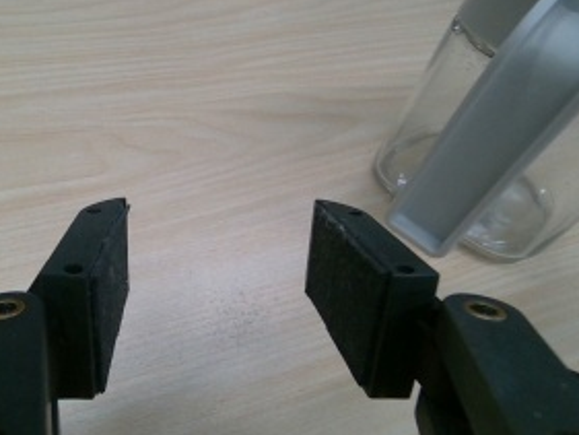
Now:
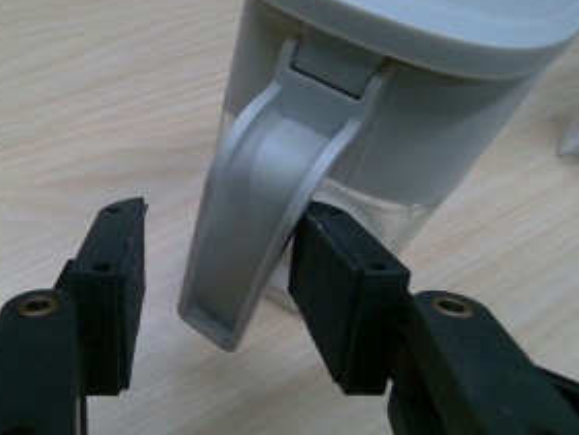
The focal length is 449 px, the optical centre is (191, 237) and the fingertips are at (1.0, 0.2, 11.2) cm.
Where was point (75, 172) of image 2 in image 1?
[247, 105]
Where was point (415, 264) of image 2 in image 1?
out of view
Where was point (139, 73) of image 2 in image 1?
[298, 32]
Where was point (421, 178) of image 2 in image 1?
out of view
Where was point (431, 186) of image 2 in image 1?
out of view
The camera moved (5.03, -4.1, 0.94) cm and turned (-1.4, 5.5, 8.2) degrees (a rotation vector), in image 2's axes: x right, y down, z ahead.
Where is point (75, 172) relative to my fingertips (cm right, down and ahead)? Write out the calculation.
Same point in image 1: (247, 105)
Lens distortion: small
Corrected for the turn = (247, 105) rotated by (1.4, -5.5, -8.2) degrees = (184, 90)
Disparity in x = 184 - 75 = 109 px
Pixels from centre = 184 - 191 = -7 px
Depth = (focal length × move right - pixels from centre × move ahead) / disparity = (449 × 5.03 - (-7) × 0.94) / 109 = (2258.47 - (-6.58)) / 109 = 2265.05 / 109 = 20.8 cm
Right of the camera = (x - centre x) × depth / focal length = (75 - 191) × 20.8 / 449 = -5.4 cm
Down from the camera = (y - centre y) × depth / focal length = (172 - 237) × 20.8 / 449 = -3.0 cm
From the fingertips = (right, down, depth) - fingertips = (-5.4, -3.0, 20.8) - (1.0, 0.2, 11.2) = (-6.4, -3.2, 9.6) cm
If I closed now, would that point be between the fingertips? no
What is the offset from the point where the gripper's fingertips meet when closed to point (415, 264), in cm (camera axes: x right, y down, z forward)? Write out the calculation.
Same point in image 1: out of view, so can't triangulate
Estimated depth ≈ 19.2 cm
Right of the camera = (x - centre x) × depth / focal length = (415 - 191) × 19.2 / 449 = 9.6 cm
Down from the camera = (y - centre y) × depth / focal length = (264 - 237) × 19.2 / 449 = 1.2 cm
From the fingertips = (right, down, depth) - fingertips = (9.6, 1.2, 19.2) - (1.0, 0.2, 11.2) = (8.6, 1.0, 8.0) cm
If I closed now, would that point be between the fingertips? no
